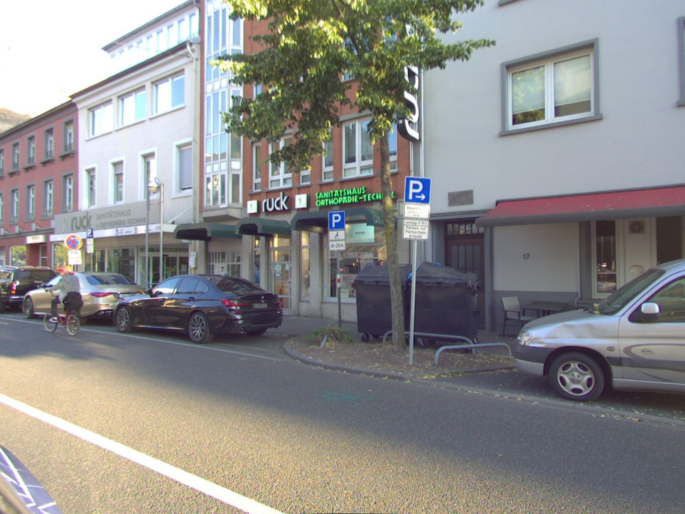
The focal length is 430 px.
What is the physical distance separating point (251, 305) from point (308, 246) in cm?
527

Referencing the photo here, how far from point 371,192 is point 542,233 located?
4611 mm

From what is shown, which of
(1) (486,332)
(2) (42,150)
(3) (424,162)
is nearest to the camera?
(1) (486,332)

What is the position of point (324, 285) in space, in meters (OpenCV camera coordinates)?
(-0.54, 0.85, 12.87)

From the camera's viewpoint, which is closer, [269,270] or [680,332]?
[680,332]

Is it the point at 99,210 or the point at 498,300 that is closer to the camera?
the point at 498,300

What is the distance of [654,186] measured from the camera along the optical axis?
815cm

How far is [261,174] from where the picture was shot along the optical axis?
1428 cm

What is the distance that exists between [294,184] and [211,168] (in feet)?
12.2

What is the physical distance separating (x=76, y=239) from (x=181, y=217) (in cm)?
470

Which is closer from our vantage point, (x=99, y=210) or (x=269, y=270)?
(x=269, y=270)

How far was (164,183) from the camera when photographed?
17558 millimetres

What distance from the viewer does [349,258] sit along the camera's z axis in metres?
19.5

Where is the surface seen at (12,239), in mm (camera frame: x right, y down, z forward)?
(-19948, -1045, 26257)

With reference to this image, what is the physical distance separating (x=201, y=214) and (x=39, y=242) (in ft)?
45.4

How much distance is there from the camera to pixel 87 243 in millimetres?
17171

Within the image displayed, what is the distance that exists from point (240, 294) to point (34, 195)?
2303 cm

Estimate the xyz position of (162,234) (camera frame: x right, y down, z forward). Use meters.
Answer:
(-6.08, -0.75, 14.52)

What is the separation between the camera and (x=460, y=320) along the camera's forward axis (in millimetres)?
7829

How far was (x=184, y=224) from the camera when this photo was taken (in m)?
16.8

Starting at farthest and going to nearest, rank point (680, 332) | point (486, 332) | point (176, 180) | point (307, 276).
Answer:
point (176, 180) > point (307, 276) > point (486, 332) > point (680, 332)

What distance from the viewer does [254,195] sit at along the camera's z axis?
1453 cm

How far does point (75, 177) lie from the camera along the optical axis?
21.9 metres
